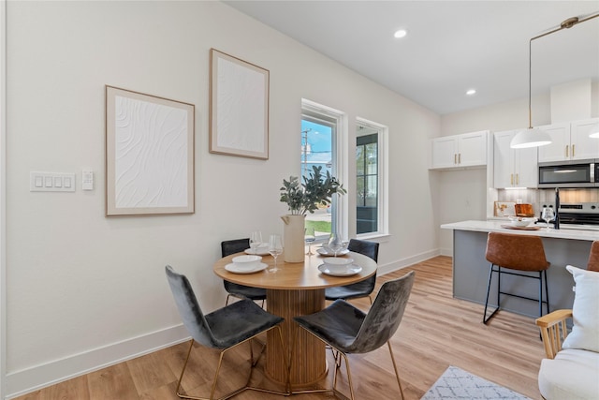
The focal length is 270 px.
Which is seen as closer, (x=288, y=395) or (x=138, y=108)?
(x=288, y=395)

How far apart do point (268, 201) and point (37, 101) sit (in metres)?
1.85

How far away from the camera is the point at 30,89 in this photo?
1696mm

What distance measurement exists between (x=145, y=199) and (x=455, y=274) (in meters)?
3.42

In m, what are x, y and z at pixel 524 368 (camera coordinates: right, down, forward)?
(1.59, 1.19, 1.94)

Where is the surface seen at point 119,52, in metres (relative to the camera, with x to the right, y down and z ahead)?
(-1.31, -1.07, 1.99)

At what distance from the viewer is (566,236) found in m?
2.40

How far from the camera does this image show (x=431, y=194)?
548 cm

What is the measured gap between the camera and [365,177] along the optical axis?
431 centimetres

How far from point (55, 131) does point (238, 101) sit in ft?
4.50

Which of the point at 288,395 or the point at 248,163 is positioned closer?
the point at 288,395

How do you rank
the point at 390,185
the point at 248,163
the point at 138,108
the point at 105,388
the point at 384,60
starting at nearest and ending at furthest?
the point at 105,388 < the point at 138,108 < the point at 248,163 < the point at 384,60 < the point at 390,185

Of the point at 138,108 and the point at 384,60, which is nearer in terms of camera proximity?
the point at 138,108

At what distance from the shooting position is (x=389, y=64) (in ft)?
11.9

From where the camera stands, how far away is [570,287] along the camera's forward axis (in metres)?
2.51

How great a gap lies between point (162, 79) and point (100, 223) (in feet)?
3.92

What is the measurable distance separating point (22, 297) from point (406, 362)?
2580 mm

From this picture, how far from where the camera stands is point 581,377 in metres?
1.17

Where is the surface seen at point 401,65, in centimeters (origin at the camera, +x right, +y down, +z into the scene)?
(135, -180, 366)

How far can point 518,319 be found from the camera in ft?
8.96

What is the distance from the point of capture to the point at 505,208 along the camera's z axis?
4785 millimetres

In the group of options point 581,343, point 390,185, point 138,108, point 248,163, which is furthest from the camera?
point 390,185

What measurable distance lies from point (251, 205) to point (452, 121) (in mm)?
4929
